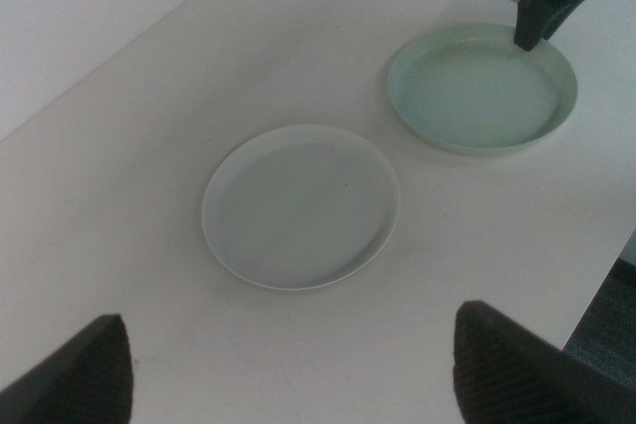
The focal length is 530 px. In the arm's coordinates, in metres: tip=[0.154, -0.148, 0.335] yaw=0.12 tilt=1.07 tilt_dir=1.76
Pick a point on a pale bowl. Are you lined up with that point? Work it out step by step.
Pale bowl: at (300, 206)
Spot straight below the gripper: below the picture
Error right in the picture ≈ -0.024 m
Error up in the picture ≈ 0.286 m
Picture right, in the arm's axes = (cos(yaw), sin(yaw)) = (cos(0.12), sin(0.12)) = (0.993, 0.120)
Picture up, in the arm's axes = (-sin(yaw), cos(yaw)) = (-0.120, 0.993)
Move = error right × picture right + error up × picture up = -0.024 × (0.993, 0.120) + 0.286 × (-0.120, 0.993) = (-0.058, 0.281) m
New position = tip + move = (0.154, -0.148) + (-0.058, 0.281) = (0.096, 0.133) m
Distance to move = √((-0.058)² + 0.281²) = 0.287 m
Lined up (within 0.02 m)? 0.287 ≥ 0.02, so no
